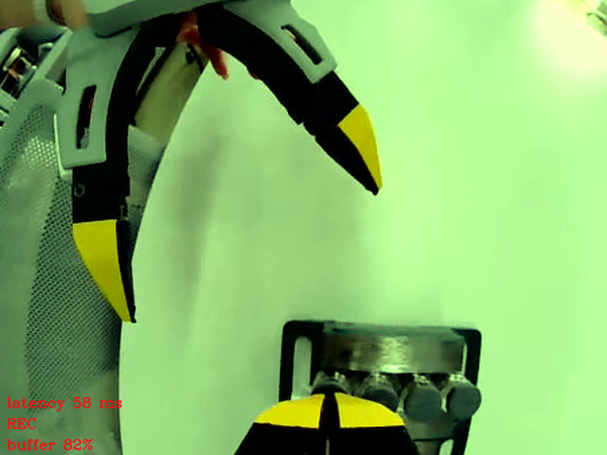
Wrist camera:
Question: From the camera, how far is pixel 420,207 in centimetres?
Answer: approx. 19.3 centimetres

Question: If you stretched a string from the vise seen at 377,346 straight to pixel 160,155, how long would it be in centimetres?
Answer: approx. 25.0 centimetres

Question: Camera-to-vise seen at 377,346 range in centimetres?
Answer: approx. 13.5 centimetres

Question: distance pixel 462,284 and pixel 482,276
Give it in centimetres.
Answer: approx. 1.8 centimetres

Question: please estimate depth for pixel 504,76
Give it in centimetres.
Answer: approx. 21.7 centimetres

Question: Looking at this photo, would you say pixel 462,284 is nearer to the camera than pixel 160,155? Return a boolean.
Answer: true

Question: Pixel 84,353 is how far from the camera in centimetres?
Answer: approx. 20.2 centimetres

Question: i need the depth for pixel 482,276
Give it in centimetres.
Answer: approx. 17.3 centimetres

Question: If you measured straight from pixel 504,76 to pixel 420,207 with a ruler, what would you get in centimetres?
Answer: approx. 19.8 centimetres

